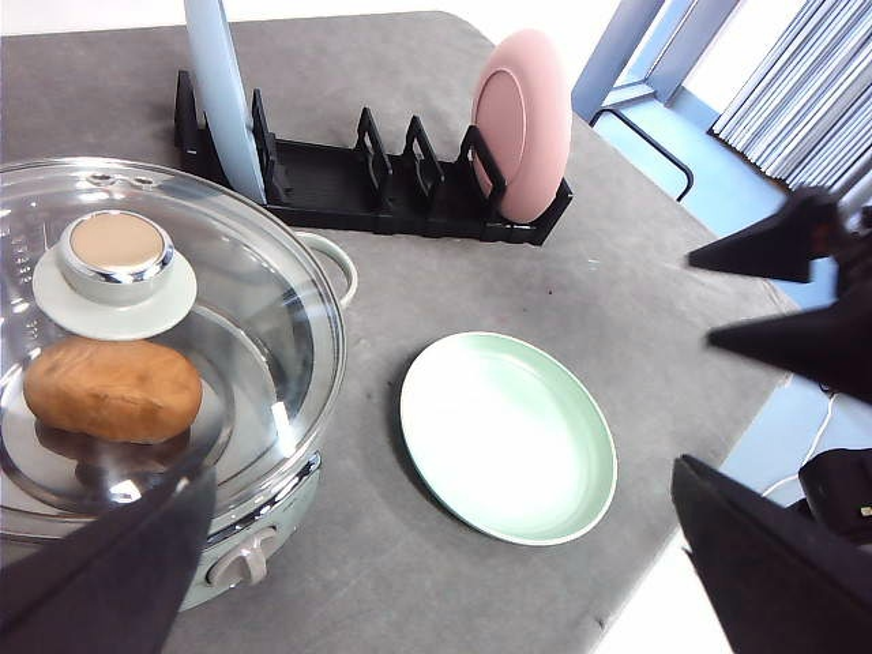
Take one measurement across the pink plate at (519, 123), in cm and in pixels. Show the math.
Real size ~ 19.7 cm
Opposite edges: (521, 30), (521, 224)
Size in the image = 224 - 30 = 194 px
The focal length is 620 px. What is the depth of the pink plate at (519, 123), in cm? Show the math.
Depth = focal length * real size / size in the image = 620 * 19.7 / 194 = 63.0 cm
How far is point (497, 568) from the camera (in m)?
0.473
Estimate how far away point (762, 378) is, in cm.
76.3
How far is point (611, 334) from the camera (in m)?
0.706
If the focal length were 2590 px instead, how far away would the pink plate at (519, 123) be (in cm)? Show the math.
Depth = focal length * real size / size in the image = 2590 * 19.7 / 194 = 263.0 cm
